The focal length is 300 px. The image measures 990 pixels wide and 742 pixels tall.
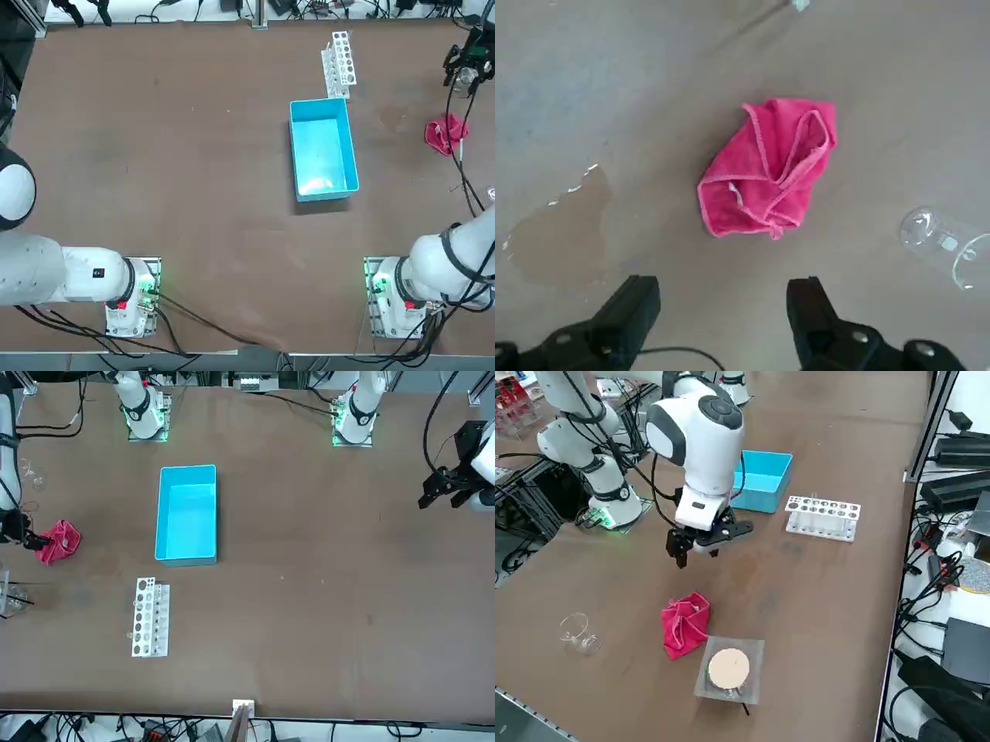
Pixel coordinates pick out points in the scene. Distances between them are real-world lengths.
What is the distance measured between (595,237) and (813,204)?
0.862 feet

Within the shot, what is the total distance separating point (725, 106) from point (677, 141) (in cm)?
6.3

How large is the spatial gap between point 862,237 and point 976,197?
0.204 metres

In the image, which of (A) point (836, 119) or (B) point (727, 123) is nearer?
(B) point (727, 123)

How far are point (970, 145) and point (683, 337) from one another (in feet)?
1.591

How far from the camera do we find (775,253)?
1.304ft

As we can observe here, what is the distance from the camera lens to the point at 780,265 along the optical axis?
1.331 feet

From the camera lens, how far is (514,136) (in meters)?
0.277

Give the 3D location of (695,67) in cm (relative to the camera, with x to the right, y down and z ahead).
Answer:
(-4.9, -12.2, 29.8)

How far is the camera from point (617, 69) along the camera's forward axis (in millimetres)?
281

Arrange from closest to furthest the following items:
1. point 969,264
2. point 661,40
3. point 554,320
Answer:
1. point 661,40
2. point 554,320
3. point 969,264

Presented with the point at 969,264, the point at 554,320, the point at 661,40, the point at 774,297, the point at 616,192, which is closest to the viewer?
the point at 661,40

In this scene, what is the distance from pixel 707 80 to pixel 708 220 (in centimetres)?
15.5

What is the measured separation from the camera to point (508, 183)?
288mm

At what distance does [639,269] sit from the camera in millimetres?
354

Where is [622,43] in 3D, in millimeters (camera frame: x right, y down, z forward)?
(-113, -135, 276)

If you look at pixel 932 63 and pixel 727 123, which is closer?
pixel 727 123

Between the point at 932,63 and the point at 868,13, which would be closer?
the point at 868,13

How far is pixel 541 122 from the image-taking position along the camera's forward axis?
0.914 feet

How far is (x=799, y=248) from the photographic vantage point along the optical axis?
15.94 inches

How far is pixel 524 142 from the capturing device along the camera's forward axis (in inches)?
11.04

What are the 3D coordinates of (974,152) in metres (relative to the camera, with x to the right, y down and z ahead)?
(0.334, -0.053, 0.432)

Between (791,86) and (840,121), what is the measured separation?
76mm
